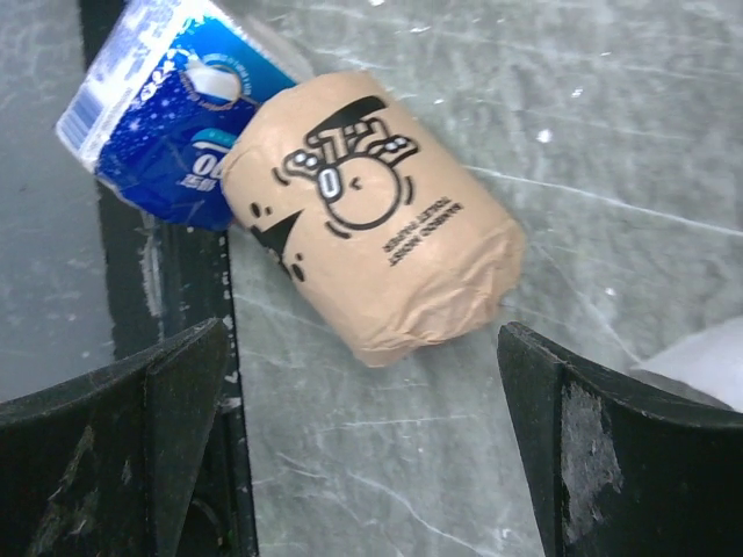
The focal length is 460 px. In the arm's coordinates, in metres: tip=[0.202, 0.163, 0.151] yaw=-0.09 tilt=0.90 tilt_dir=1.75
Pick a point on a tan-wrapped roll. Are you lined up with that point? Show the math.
Tan-wrapped roll: pixel (383, 231)
Going straight down, the gripper lands at: (407, 312)
Error right in the image ~ -0.010 m
Error up in the image ~ 0.034 m
Image right, in the arm's axes = (cos(yaw), sin(yaw)) = (cos(-0.09), sin(-0.09)) = (0.996, -0.090)
Image up, in the arm's axes = (-sin(yaw), cos(yaw)) = (0.090, 0.996)
Move = error right * image right + error up * image up = -0.010 * (0.996, -0.090) + 0.034 * (0.090, 0.996) = (-0.007, 0.035) m
Target = tip + move = (0.202, 0.163) + (-0.007, 0.035) = (0.195, 0.198) m
Distance to move = sqrt((-0.007)**2 + 0.035**2) = 0.036 m
Lined up (within 0.02 m)? 0.036 >= 0.02, so no
